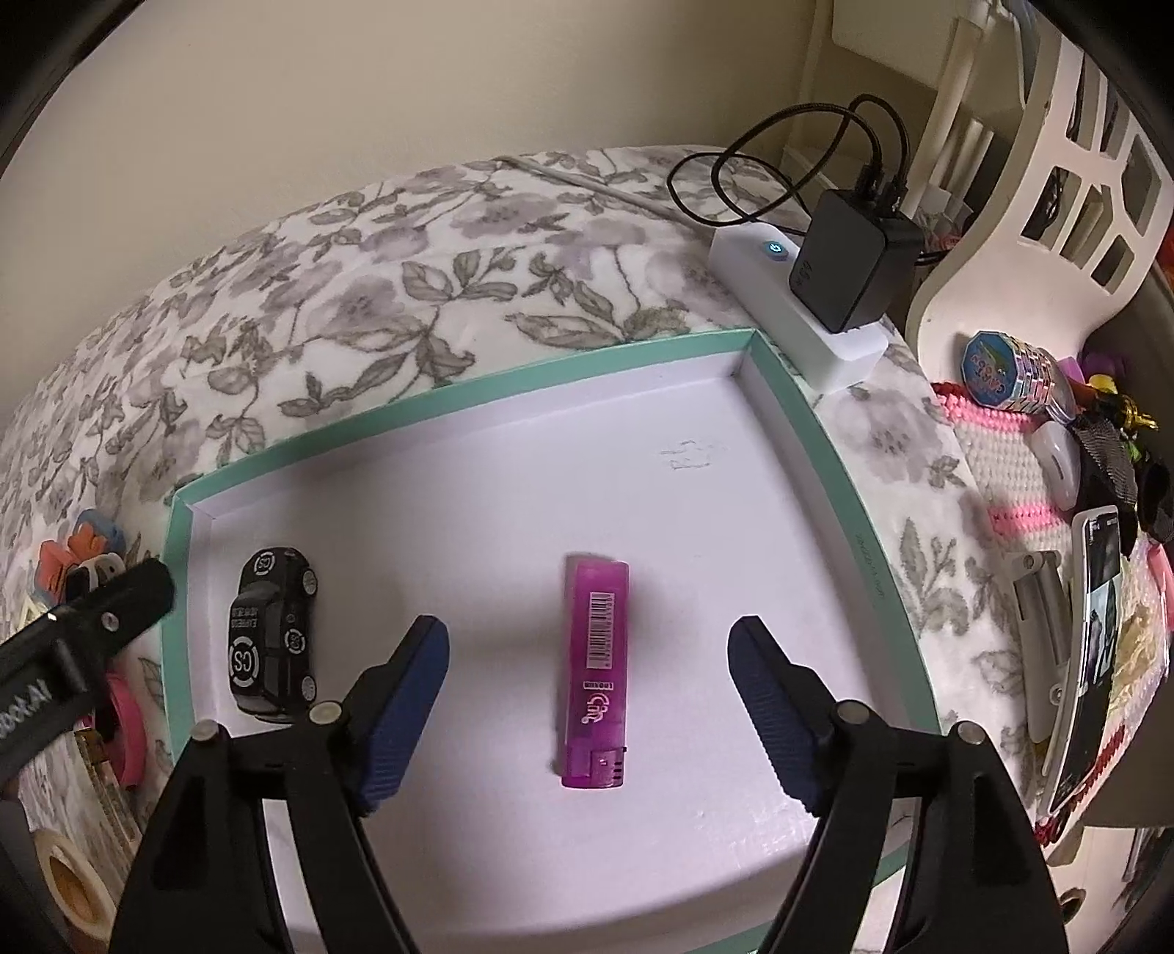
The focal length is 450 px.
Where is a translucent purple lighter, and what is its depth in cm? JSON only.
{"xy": [593, 759], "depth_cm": 13.1}
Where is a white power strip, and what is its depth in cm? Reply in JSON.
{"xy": [752, 256], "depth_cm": 21.2}
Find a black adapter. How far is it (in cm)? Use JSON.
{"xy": [858, 253], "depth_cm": 14.5}
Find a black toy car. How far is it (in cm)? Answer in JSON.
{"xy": [271, 680], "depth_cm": 12.4}
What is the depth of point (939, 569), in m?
0.17
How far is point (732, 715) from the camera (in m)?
0.14
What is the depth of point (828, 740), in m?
0.06
